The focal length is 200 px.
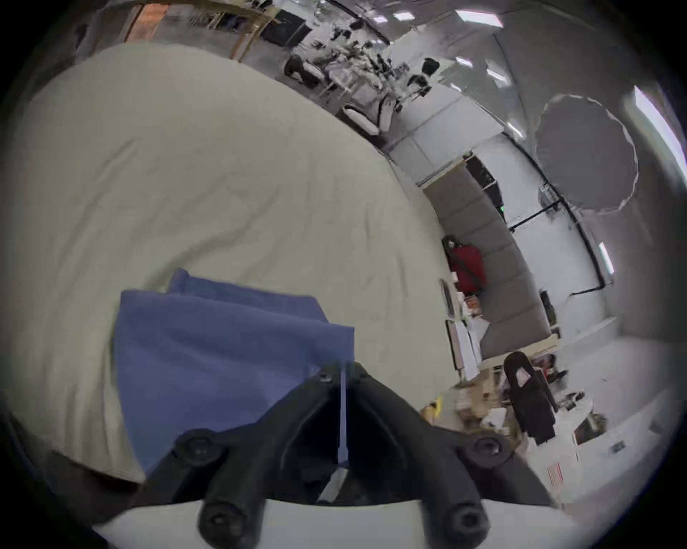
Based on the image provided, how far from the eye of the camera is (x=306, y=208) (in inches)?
11.67

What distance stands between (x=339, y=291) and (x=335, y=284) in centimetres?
1.2

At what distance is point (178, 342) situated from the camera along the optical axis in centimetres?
11.5

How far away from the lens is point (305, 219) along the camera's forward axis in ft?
0.94

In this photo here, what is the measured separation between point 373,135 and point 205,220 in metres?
2.50

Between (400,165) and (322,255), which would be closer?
(322,255)

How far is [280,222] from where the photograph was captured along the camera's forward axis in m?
0.25

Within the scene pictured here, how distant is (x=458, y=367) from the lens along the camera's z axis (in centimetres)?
51.0

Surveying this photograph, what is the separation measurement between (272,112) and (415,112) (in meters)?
3.64

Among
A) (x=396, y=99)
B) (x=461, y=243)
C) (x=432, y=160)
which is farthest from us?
(x=432, y=160)

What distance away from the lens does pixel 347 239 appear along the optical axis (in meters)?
0.34

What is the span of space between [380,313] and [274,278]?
0.19m

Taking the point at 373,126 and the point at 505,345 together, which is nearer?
the point at 505,345

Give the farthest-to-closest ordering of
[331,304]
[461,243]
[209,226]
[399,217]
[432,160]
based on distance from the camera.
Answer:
[432,160] > [461,243] > [399,217] > [331,304] > [209,226]

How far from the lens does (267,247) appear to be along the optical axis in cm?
21.5

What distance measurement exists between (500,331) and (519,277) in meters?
0.27

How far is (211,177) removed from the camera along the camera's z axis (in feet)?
0.63

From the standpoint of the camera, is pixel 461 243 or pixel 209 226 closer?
pixel 209 226

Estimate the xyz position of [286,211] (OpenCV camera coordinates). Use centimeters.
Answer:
(-7.9, -8.9, 26.4)

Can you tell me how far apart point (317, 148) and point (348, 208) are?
17.6cm

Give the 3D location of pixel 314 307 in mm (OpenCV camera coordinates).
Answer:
(-33, 36, 226)

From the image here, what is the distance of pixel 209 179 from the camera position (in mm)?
189

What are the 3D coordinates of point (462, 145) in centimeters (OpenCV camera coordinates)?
(160.3, -176.0, 207.9)
